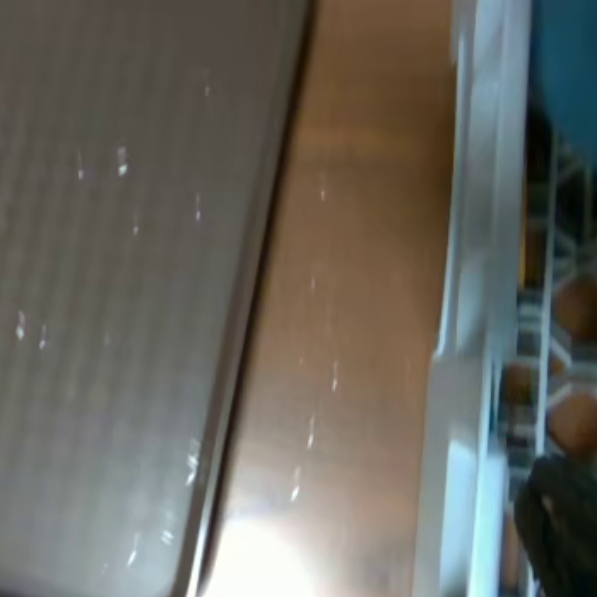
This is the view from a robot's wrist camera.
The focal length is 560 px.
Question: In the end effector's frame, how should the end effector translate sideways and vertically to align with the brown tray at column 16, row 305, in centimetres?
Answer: Left by 13.3 cm, down by 6.6 cm

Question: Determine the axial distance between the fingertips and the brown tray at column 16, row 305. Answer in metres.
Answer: Around 0.227 m

